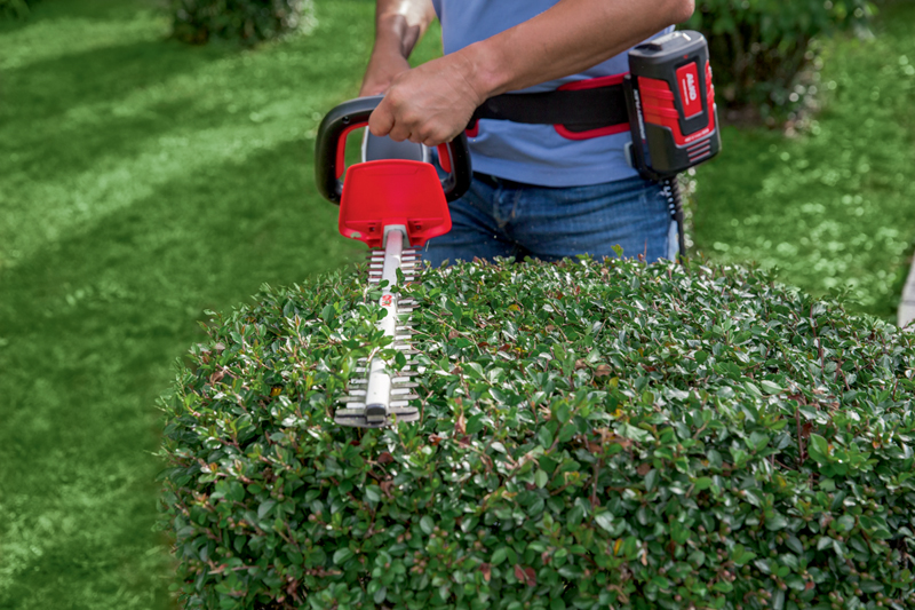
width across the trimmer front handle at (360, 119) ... 0.22 metres
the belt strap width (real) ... 0.05 metres
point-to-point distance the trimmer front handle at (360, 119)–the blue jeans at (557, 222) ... 0.36 metres
